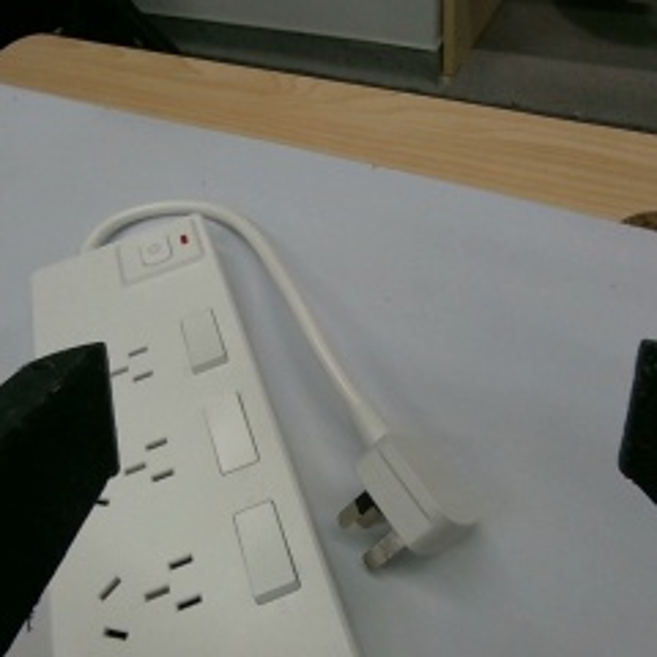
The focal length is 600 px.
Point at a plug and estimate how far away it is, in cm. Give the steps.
Position in the image: (417, 499)
Opposite edges: (364, 458), (432, 551)
Apparent span = sqrt((432 - 364)**2 + (551 - 458)**2) = 115 px
Actual span ~ 3.4 cm
Depth = focal length * actual span / apparent span = 600 * 3.4 / 115 = 17.7 cm
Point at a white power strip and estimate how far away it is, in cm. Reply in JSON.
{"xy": [195, 573], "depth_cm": 18.2}
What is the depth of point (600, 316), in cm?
24.3
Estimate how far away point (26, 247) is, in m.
0.325
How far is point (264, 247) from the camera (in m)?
0.276
